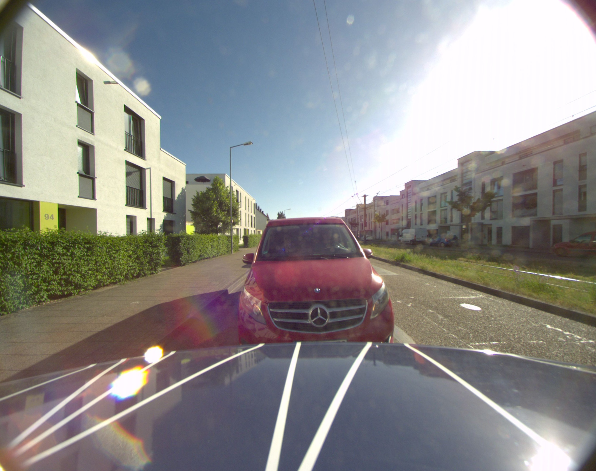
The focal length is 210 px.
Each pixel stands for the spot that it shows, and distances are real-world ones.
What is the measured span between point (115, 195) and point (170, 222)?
461 cm

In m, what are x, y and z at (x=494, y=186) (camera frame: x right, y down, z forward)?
(25.39, -6.67, 27.15)

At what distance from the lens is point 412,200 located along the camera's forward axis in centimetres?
4516

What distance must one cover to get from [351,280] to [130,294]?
19.9 feet

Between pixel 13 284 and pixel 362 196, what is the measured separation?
31.0m

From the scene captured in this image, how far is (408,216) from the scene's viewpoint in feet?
157

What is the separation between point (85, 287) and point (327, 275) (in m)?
6.15

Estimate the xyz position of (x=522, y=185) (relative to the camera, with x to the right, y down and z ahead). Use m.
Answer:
(25.21, -5.87, 23.63)

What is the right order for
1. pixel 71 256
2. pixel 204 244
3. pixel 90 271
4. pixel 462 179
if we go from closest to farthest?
pixel 71 256 < pixel 90 271 < pixel 204 244 < pixel 462 179

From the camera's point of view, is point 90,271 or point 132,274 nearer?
point 90,271

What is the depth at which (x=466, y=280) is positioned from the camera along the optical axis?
20.0ft

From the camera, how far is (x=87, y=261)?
5.16 m

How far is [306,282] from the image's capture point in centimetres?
248

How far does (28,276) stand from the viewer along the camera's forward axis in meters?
4.09

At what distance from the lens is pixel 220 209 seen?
55.9 ft

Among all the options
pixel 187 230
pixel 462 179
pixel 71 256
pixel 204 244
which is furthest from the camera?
pixel 462 179

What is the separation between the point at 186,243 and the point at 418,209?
45351mm

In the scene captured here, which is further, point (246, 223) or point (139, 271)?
point (246, 223)

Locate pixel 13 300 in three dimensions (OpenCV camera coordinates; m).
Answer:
(-5.32, 1.17, 3.89)

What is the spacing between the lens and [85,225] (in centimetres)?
918

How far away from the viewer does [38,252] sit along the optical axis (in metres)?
4.19

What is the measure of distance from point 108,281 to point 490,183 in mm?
38062

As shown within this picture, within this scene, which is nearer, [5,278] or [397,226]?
[5,278]
